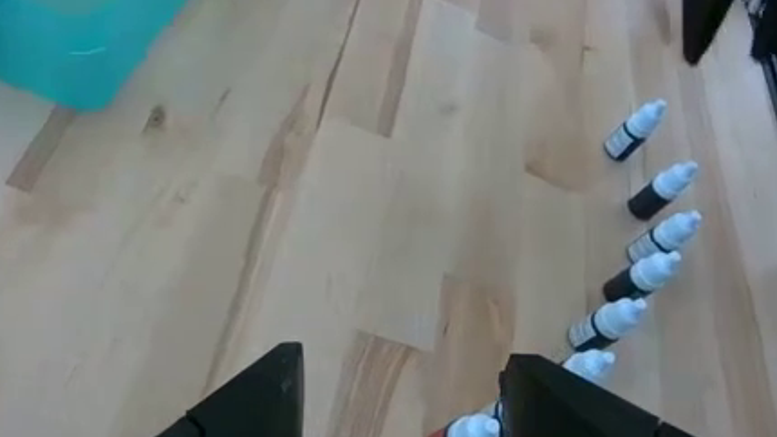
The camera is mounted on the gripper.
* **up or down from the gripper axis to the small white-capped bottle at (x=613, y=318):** down
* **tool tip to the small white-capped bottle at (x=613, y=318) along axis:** 0.167 m
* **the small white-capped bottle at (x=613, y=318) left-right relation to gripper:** right
